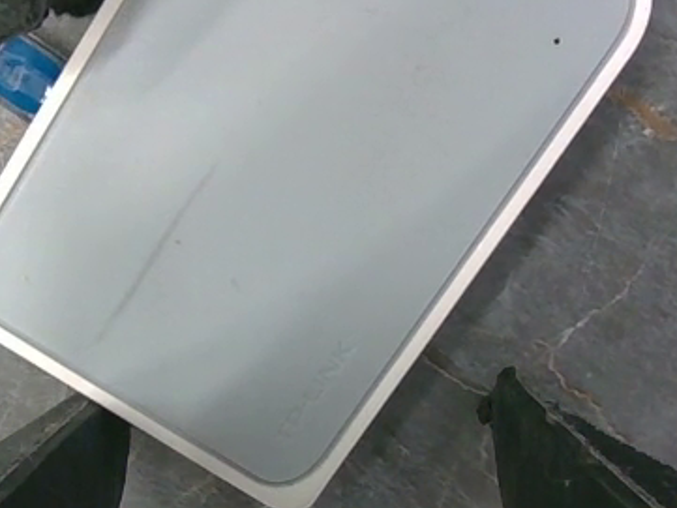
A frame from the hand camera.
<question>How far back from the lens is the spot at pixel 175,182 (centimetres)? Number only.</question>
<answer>12.4</answer>
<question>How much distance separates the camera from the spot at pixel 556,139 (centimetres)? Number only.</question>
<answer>12.6</answer>
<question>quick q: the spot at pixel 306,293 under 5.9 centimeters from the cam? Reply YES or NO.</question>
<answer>NO</answer>
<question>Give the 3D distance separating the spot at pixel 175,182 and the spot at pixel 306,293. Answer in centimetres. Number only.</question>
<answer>2.6</answer>
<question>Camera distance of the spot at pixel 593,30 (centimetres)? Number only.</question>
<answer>12.4</answer>
